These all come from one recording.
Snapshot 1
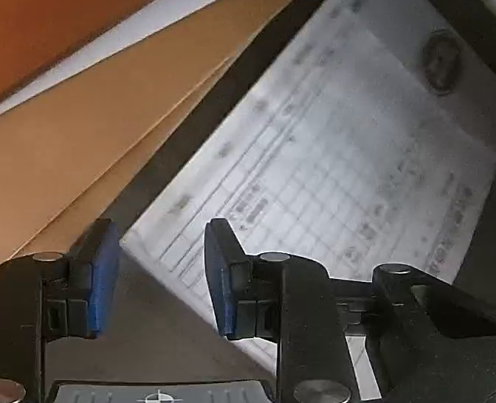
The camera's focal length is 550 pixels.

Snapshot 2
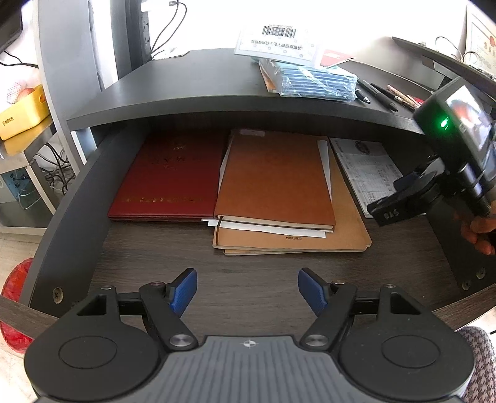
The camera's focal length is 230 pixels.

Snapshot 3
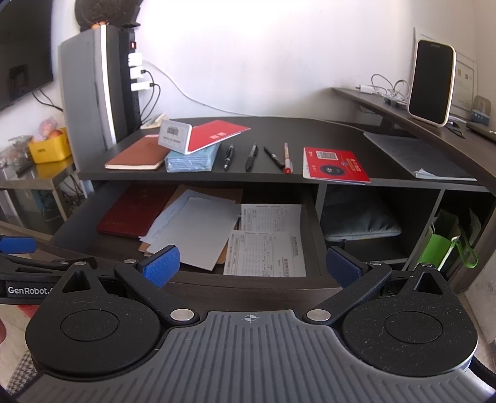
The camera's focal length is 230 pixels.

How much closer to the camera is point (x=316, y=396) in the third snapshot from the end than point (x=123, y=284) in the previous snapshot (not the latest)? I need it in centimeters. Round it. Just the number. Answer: 18
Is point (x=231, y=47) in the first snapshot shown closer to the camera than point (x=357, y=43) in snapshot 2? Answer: yes
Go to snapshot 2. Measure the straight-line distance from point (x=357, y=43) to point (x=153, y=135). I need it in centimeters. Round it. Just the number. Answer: 67
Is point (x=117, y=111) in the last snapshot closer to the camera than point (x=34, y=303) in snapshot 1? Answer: no
